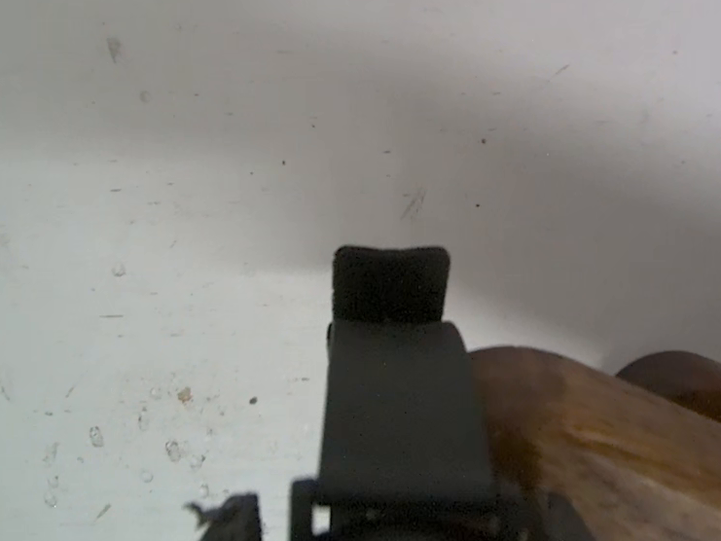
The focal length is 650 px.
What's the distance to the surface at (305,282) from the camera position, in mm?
About 188 millimeters from the camera.
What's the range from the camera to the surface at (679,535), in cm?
10.4 centimeters, roughly.
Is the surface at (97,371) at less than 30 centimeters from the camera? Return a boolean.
true
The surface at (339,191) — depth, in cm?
Its depth is about 18.2 centimeters.
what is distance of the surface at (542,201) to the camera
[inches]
Around 7.1 inches.
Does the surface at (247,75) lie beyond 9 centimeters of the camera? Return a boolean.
true
